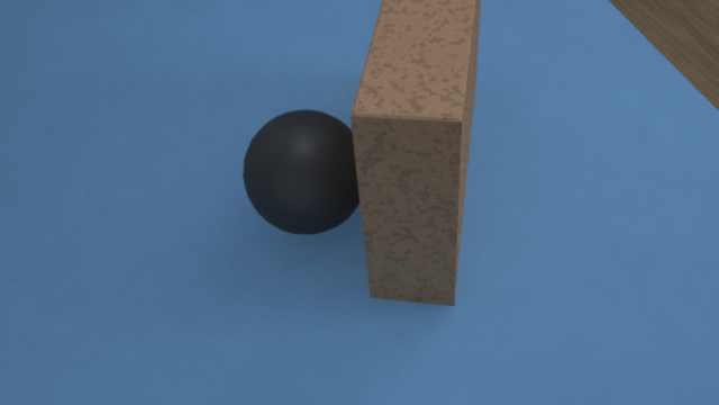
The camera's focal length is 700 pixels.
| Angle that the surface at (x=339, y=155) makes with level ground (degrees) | 48 degrees |
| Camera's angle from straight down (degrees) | 43 degrees |
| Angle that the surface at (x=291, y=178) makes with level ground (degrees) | 50 degrees |
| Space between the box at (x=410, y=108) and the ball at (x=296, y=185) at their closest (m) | 0.007 m |
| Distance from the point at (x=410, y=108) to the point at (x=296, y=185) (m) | 0.080 m |
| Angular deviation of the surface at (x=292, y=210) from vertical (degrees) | 9 degrees |
